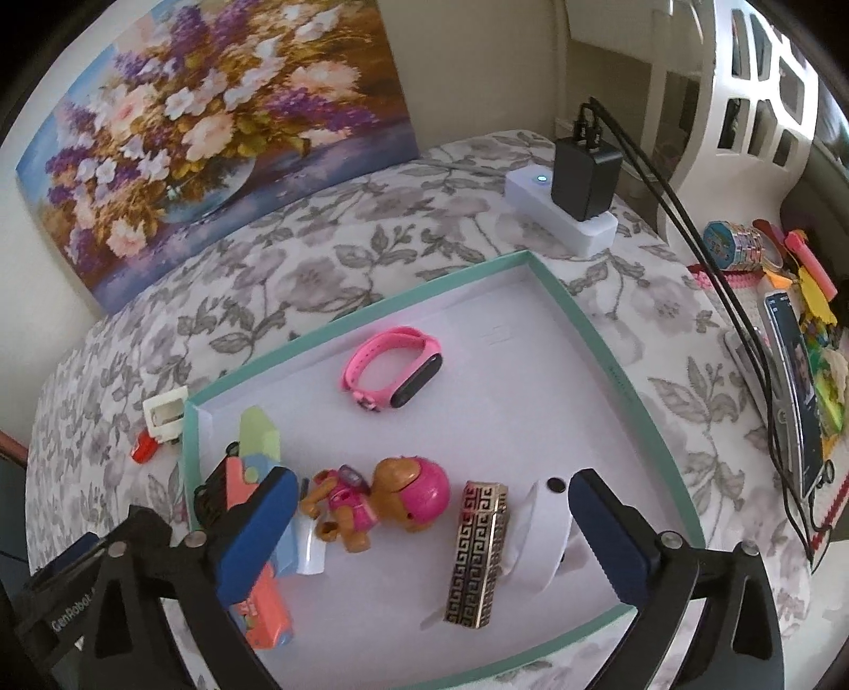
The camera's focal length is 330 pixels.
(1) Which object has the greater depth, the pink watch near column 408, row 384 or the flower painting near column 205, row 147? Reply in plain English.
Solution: It would be the flower painting.
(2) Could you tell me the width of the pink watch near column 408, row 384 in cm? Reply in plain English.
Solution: Close to 6.2 centimetres.
